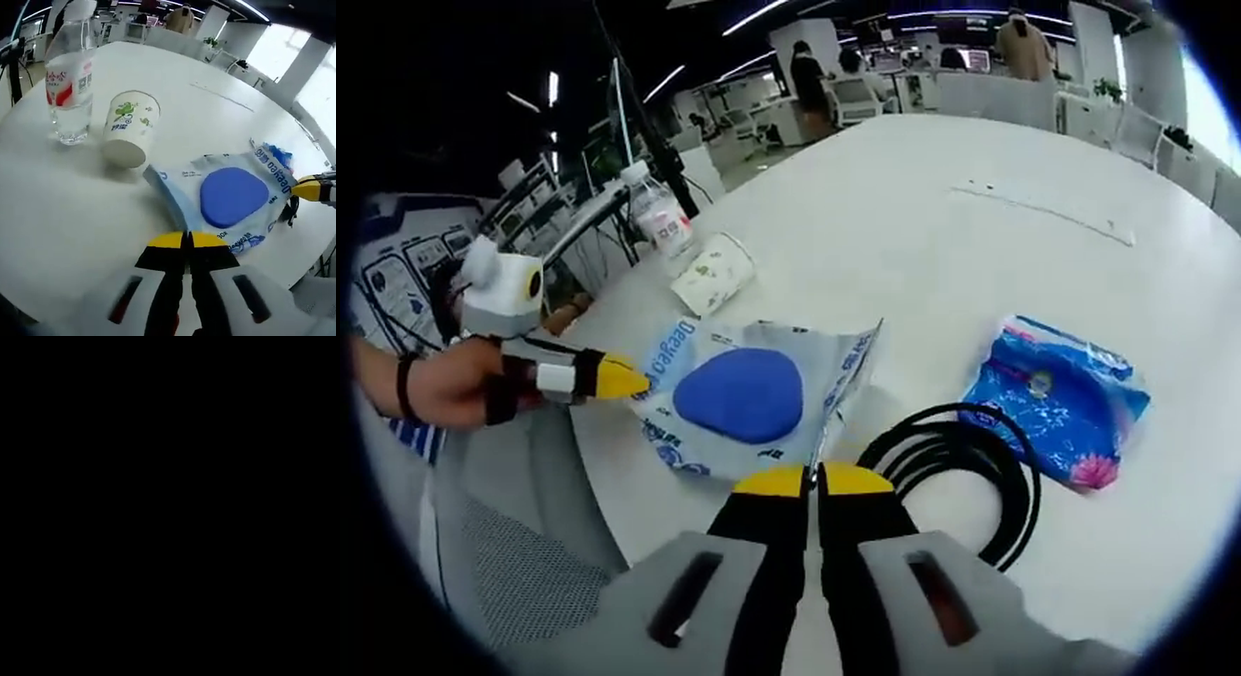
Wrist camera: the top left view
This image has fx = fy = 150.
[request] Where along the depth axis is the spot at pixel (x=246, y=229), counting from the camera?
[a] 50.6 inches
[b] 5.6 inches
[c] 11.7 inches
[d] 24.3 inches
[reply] [b] 5.6 inches
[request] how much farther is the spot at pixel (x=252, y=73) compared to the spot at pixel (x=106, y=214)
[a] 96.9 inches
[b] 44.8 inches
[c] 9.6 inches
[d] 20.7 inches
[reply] [a] 96.9 inches
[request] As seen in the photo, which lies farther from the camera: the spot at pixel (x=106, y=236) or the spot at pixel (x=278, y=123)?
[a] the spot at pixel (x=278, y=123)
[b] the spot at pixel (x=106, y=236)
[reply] [a] the spot at pixel (x=278, y=123)
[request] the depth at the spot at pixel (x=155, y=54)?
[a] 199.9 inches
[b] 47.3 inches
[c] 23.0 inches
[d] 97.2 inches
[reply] [c] 23.0 inches
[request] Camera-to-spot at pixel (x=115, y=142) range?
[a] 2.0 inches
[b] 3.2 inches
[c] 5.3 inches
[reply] [c] 5.3 inches
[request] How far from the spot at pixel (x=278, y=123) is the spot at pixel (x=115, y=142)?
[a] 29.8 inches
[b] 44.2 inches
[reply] [a] 29.8 inches
